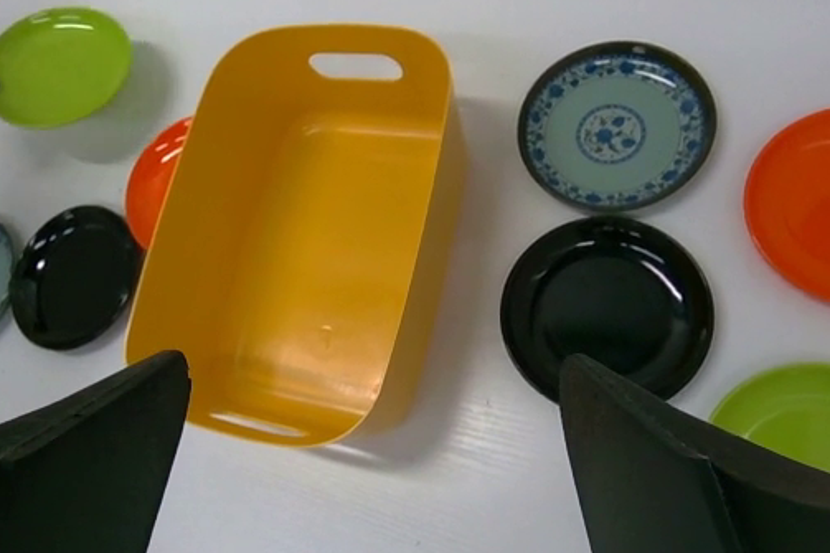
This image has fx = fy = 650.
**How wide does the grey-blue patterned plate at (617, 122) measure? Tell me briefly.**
Approximately 0.150 m.

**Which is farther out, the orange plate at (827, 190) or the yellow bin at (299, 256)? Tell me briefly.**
The yellow bin, it's more distant.

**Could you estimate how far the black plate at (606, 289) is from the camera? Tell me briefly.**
The depth is 0.490 m.

